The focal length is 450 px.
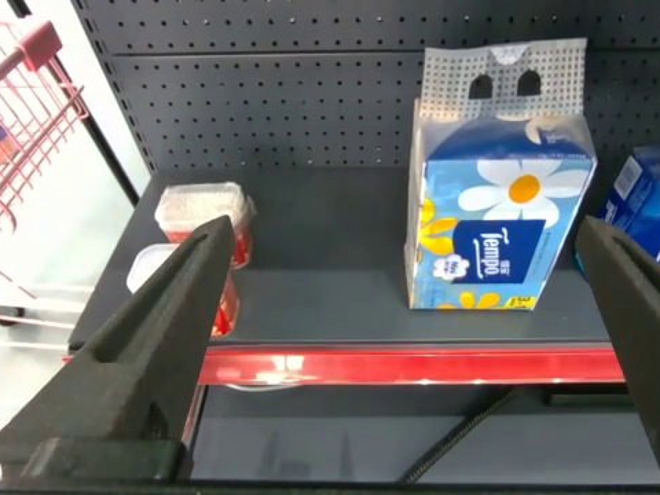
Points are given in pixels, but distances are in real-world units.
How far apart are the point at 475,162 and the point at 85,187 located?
51.46 inches

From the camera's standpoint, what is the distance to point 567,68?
1.123 ft

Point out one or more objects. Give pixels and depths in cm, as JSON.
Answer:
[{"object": "blue tissue pack", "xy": [508, 193], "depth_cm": 35.6}]

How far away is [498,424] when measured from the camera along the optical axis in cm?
77.3

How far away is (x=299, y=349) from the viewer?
0.469m

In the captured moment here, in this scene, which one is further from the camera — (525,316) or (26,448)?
(525,316)

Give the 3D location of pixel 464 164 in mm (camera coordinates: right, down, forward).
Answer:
(103, -64, 339)

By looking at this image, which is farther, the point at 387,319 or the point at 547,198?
the point at 387,319

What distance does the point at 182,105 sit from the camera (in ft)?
1.998

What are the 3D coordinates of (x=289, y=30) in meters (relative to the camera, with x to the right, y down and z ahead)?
(-0.045, -0.250, 0.527)

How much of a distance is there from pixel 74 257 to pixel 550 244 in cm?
116.1

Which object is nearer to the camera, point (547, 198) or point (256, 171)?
point (547, 198)

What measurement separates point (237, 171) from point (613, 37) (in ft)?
1.676

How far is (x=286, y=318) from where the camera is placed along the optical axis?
495 mm

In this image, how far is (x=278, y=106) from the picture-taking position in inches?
23.53

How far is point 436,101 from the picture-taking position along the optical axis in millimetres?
357

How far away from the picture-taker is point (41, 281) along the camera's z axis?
1.156 m

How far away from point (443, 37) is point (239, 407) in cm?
69.3
